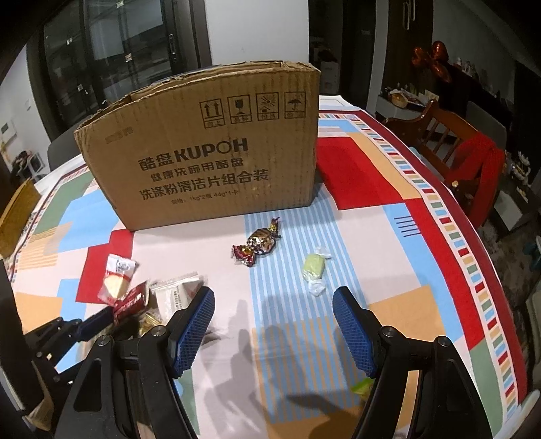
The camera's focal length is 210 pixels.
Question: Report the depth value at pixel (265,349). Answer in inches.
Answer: 5.9 in.

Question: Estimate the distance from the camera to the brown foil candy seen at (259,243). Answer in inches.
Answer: 7.7 in.

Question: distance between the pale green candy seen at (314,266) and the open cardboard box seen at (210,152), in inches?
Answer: 5.4 in.

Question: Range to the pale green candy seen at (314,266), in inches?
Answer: 7.2 in.

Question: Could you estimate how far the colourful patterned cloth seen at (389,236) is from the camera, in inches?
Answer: 8.2 in.

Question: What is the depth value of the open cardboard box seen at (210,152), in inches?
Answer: 6.4 in.

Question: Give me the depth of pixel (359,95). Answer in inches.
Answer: 88.8 in.

